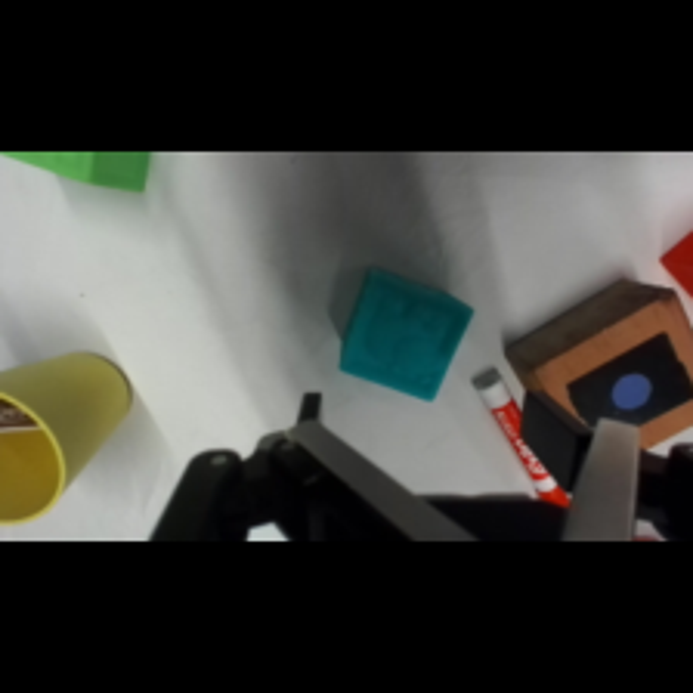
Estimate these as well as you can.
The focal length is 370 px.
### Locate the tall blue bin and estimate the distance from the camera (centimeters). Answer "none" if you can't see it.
none

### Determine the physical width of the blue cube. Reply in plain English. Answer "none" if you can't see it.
The blue cube is roughly 6.0 cm across.

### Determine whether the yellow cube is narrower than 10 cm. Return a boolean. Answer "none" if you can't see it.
none

